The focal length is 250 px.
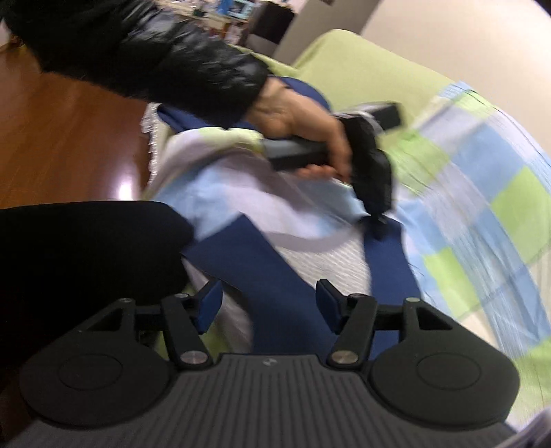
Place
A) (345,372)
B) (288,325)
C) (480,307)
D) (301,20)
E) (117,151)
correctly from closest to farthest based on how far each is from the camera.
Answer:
(345,372) < (288,325) < (480,307) < (117,151) < (301,20)

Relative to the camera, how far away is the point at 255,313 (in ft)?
0.579

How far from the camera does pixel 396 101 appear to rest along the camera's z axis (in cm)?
68.0

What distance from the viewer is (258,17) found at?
1.812 m

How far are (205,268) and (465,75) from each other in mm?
1145

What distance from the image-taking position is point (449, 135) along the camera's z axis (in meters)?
0.522

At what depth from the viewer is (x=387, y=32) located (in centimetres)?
104.4

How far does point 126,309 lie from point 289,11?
264.1 centimetres

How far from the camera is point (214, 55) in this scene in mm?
235

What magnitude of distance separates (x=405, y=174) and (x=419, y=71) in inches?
15.57

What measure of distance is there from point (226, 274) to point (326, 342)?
0.094m

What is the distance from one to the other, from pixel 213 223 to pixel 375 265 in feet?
0.690

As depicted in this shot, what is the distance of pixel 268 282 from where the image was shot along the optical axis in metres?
0.199

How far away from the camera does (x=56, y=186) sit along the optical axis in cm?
95.7

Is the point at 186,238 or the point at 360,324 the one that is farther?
the point at 186,238

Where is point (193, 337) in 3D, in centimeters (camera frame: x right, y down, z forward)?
(-2.1, 3.2, 6.6)

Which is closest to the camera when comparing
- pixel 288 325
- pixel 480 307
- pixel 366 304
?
pixel 366 304

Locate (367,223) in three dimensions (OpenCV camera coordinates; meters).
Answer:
(0.149, 0.002, 0.374)

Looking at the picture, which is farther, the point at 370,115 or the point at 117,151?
the point at 117,151

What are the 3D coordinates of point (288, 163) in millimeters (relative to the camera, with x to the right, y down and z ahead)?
(22, -69, 297)

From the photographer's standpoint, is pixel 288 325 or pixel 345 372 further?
pixel 288 325

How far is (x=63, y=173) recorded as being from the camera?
1.022 metres

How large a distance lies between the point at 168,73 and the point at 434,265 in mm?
554
